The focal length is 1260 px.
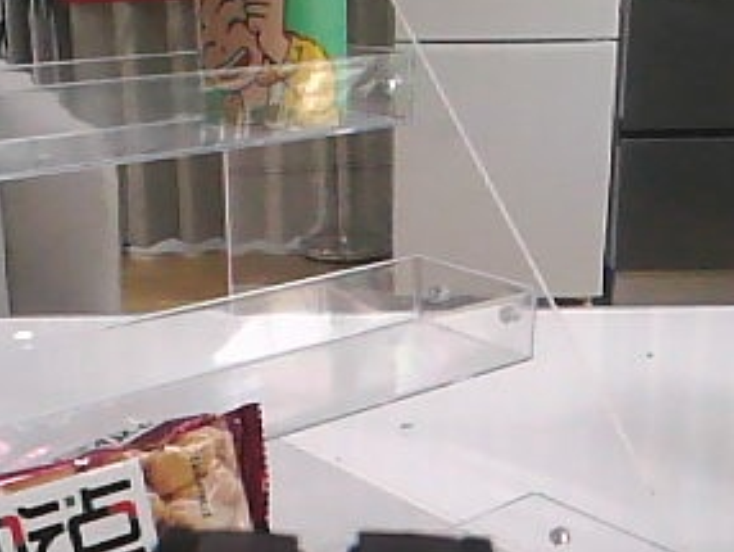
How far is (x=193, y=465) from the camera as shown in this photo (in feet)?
1.334

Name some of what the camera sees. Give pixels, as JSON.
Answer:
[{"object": "clear acrylic shelf", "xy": [21, 109]}]

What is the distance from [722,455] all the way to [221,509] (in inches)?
13.25

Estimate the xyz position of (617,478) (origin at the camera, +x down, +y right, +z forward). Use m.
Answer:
(0.102, 0.125, 0.632)

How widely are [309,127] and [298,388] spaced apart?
120mm

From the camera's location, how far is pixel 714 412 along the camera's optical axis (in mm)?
715

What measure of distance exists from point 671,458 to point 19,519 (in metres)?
0.390

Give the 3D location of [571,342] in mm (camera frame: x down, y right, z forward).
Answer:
(44, 135, 837)

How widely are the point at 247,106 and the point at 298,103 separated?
0.077 ft

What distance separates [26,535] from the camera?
36.4cm

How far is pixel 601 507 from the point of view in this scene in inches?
23.76

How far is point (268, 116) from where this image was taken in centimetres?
53.2

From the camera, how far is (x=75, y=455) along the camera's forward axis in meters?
0.389

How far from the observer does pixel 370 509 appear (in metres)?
0.609

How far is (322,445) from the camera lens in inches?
26.99
